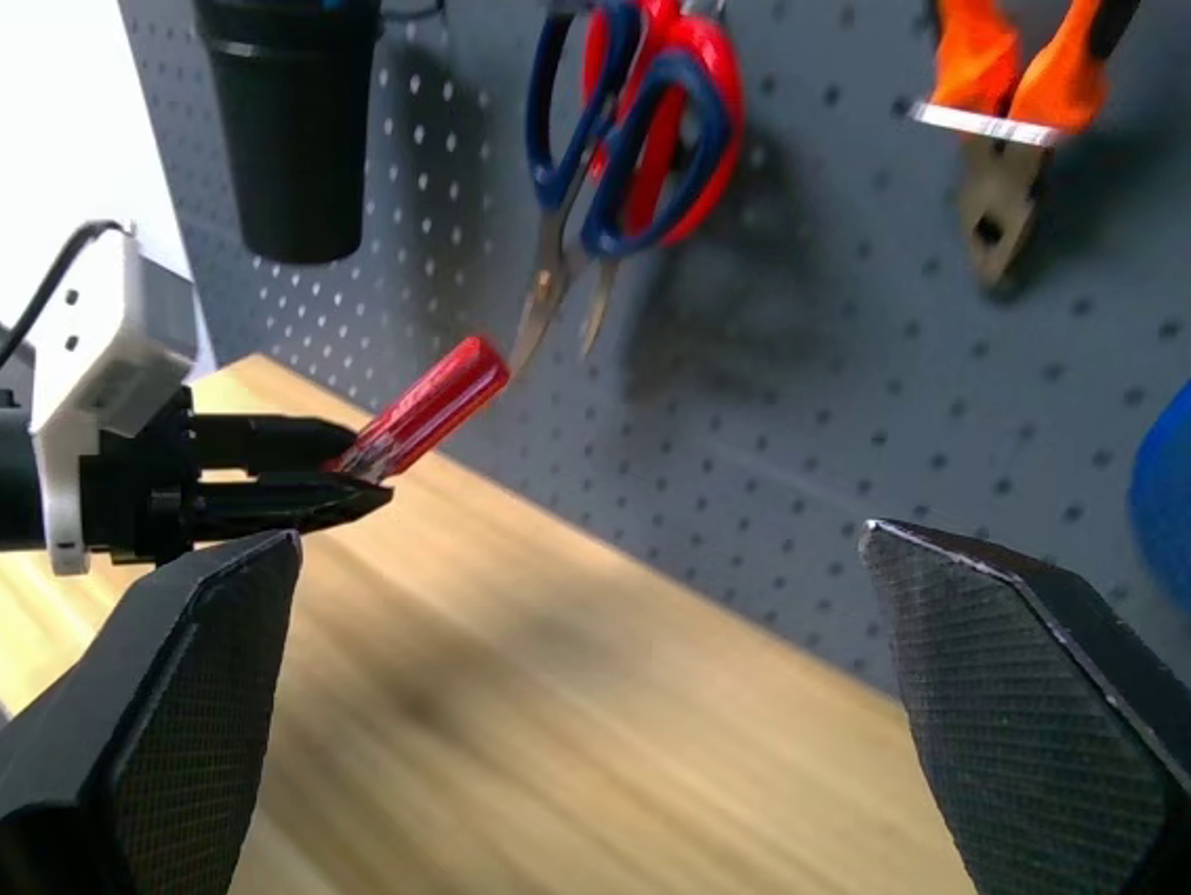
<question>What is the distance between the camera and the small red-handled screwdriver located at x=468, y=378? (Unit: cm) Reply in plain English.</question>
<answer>The range from the camera to the small red-handled screwdriver located at x=468, y=378 is 32.0 centimeters.</answer>
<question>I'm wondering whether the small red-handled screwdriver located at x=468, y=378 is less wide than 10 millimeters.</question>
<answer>Nope.</answer>
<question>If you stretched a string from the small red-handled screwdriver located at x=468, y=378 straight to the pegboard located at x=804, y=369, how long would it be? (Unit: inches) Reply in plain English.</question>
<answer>The 3D distance between the small red-handled screwdriver located at x=468, y=378 and the pegboard located at x=804, y=369 comes to 5.9 inches.</answer>
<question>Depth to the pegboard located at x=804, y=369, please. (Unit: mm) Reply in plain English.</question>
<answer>The pegboard located at x=804, y=369 sits 360 millimeters from the camera.</answer>
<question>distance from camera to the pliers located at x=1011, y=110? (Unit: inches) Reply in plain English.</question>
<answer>The pliers located at x=1011, y=110 sits 9.3 inches from the camera.</answer>
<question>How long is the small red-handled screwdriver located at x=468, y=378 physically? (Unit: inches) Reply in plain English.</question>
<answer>Measured along its longest side, the small red-handled screwdriver located at x=468, y=378 is about 3.0 inches.</answer>
